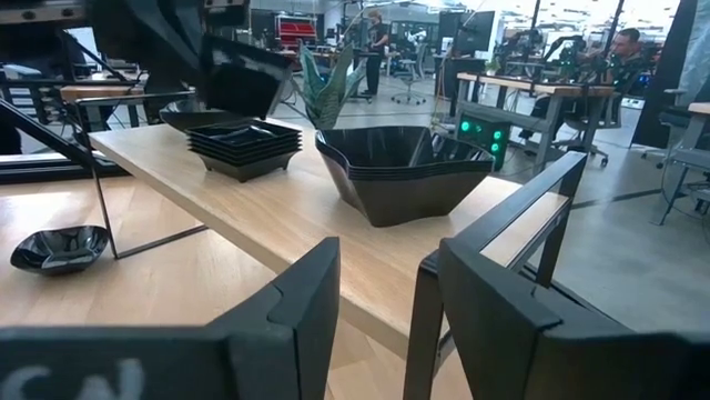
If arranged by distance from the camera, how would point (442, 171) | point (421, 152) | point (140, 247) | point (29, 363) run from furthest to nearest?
point (140, 247) → point (421, 152) → point (442, 171) → point (29, 363)

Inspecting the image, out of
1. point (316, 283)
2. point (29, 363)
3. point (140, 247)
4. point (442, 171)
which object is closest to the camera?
point (29, 363)

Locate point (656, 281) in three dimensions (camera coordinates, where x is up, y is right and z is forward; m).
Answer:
(-0.419, 1.593, 1.870)

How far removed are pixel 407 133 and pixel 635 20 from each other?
14.007ft

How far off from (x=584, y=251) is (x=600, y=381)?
2.441 m

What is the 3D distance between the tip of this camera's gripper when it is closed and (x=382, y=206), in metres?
0.094

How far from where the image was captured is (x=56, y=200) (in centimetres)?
54.1

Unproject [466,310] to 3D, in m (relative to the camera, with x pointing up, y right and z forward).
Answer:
(-0.026, 0.027, 0.085)

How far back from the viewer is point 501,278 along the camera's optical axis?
0.078 m

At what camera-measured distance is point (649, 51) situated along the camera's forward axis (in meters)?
3.303

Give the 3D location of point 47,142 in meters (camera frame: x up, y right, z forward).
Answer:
(0.103, -0.534, 0.621)

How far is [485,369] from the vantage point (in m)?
0.076

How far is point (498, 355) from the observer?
7.0 cm

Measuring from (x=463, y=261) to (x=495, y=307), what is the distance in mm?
17

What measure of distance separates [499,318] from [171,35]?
0.284 metres

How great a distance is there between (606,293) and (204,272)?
6.564 feet

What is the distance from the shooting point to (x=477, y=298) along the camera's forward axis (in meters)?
0.079

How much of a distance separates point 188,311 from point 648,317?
2.022 m

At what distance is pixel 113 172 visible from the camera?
61.3 cm

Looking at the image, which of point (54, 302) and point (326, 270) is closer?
point (326, 270)

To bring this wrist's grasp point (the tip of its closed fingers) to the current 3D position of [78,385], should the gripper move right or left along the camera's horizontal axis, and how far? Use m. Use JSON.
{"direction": "left", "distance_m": 0.038}

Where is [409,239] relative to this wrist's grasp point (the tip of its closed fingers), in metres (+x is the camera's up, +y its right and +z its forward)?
(-0.003, 0.021, 0.093)

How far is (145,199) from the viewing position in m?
0.523

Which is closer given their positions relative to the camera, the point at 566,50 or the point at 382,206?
the point at 382,206

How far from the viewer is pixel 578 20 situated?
3.087 metres

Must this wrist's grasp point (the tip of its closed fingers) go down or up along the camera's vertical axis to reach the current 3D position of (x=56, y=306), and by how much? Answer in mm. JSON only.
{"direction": "down", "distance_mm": 75}

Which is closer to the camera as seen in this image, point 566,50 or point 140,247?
point 140,247
